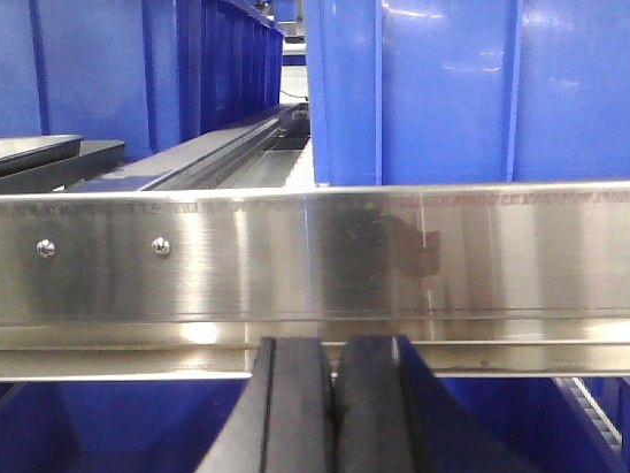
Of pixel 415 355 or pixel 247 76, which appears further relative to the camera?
pixel 247 76

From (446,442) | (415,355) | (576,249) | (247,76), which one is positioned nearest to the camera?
(446,442)

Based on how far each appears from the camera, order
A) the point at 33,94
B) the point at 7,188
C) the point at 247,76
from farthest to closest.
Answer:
1. the point at 247,76
2. the point at 33,94
3. the point at 7,188

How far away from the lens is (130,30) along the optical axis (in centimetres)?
49.6

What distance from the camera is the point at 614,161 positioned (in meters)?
0.294

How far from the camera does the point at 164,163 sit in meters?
0.406

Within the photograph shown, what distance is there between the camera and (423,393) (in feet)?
0.299

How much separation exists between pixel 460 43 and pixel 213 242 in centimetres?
15.6

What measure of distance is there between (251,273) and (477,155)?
133mm

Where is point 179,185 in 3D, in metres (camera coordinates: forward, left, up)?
(0.354, 0.084, 0.031)

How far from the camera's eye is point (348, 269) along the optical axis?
27.4 cm

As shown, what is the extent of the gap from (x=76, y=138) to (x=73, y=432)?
0.578m

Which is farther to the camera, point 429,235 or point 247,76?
point 247,76

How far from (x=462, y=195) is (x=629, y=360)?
117 millimetres

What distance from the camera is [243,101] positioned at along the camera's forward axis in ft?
2.565

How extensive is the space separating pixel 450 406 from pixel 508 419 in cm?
89.4

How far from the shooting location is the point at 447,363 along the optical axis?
0.280 m

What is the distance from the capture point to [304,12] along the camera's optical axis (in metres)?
0.286

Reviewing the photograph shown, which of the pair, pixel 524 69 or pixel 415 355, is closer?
pixel 415 355

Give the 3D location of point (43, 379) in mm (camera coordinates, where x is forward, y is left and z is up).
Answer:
(284, 133, -70)

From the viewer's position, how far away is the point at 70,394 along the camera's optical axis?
0.882 metres

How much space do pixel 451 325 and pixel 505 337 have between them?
2.8cm

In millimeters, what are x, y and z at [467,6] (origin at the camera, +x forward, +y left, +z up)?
(271, -73, 111)
